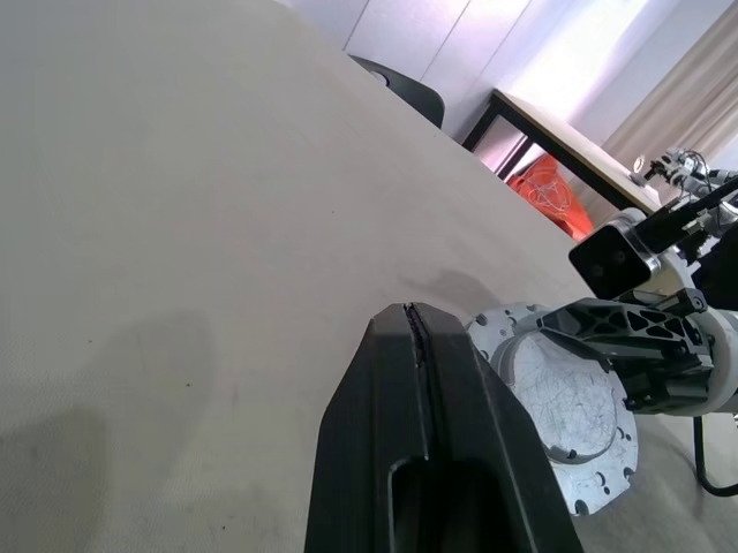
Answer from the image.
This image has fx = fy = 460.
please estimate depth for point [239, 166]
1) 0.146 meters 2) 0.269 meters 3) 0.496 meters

2

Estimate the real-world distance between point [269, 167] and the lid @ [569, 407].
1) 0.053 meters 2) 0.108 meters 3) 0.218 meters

3

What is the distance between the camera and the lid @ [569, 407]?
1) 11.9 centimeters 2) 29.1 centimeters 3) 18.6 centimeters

3

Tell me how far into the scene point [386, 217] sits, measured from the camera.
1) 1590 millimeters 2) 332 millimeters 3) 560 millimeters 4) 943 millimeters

2

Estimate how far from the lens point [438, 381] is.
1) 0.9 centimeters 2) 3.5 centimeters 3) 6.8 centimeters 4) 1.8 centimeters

3

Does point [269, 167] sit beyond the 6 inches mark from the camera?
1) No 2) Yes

2

